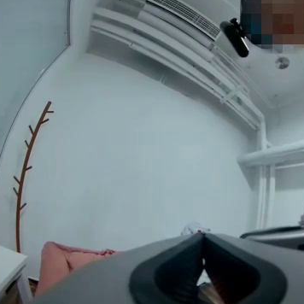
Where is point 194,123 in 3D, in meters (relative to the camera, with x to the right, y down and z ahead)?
(0.554, -0.404, 1.689)

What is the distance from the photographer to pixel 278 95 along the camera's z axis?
1.529 m

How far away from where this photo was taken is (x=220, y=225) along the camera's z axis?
1.422 metres

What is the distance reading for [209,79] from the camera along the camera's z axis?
4.850 ft

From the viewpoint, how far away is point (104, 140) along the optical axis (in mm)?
1309

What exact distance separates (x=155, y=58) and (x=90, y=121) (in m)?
1.026

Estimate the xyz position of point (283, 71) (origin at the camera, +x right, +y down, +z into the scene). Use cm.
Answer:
(187.1, -141.5, 117.8)

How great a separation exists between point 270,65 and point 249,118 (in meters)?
0.944

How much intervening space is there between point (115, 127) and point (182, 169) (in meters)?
0.861

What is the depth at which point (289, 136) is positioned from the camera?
1.245 m

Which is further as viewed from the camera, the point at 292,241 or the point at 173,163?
the point at 173,163

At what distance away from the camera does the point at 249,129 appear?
2.118m

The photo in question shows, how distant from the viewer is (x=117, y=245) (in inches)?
42.44

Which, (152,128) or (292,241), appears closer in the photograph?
(292,241)

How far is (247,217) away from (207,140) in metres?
1.559

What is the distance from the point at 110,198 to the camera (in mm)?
1186
